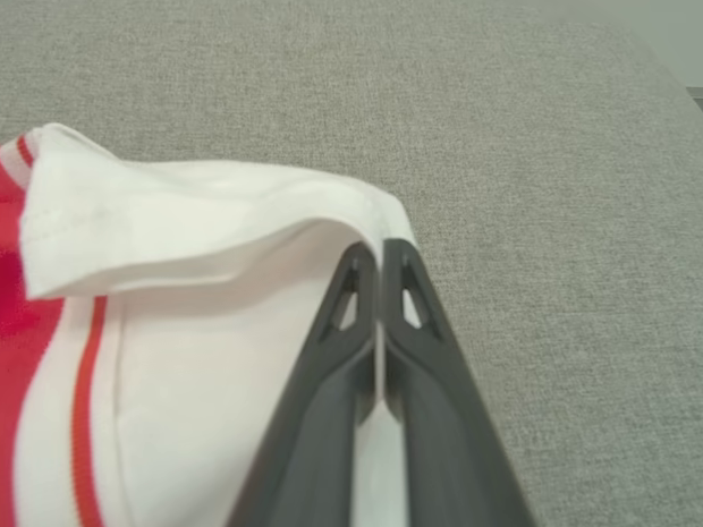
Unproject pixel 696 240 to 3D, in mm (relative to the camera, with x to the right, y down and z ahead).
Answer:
(146, -9, 232)

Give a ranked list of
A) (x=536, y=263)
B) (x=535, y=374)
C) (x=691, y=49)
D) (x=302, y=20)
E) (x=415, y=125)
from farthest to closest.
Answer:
(x=691, y=49), (x=302, y=20), (x=415, y=125), (x=536, y=263), (x=535, y=374)

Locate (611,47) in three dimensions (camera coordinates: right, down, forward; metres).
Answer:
(0.153, -0.127, 0.314)

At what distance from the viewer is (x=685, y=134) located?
10.79 inches

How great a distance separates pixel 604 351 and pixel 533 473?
0.053 m

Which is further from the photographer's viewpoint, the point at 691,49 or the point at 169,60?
the point at 691,49

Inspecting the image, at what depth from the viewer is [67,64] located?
24.4cm

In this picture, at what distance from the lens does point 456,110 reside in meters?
0.257

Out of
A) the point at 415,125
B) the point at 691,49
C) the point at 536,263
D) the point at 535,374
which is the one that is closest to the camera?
the point at 535,374

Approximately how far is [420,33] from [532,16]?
0.082m

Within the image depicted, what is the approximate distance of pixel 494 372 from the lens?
18.6cm

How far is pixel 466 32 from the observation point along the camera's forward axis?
0.984ft

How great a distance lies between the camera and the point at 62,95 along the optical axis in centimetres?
23.1

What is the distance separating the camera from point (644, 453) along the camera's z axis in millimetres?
179

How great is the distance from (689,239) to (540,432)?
117mm

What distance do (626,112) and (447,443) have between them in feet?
0.868

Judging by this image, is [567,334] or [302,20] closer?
[567,334]

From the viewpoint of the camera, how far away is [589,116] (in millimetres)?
269

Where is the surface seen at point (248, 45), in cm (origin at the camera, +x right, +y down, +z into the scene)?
(-5.1, -10.8, 26.9)

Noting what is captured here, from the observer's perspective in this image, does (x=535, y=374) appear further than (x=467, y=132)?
No

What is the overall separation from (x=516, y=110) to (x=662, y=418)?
0.148 meters

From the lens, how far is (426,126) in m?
0.247
